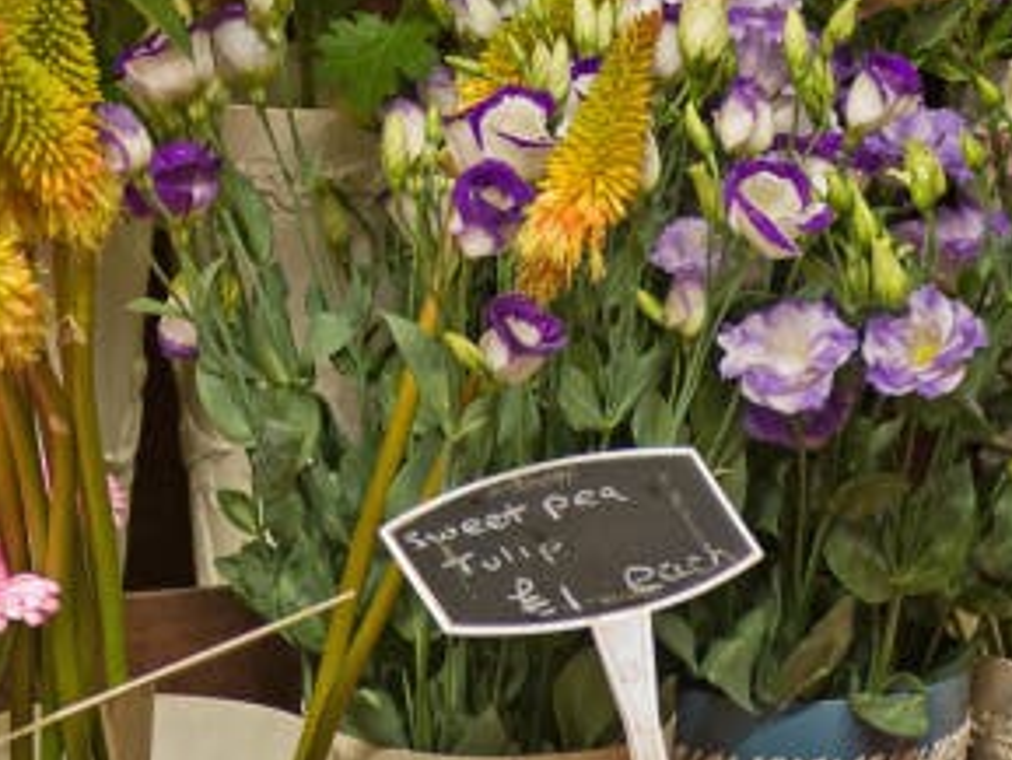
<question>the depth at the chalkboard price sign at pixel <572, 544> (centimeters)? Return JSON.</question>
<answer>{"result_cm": 178}</answer>
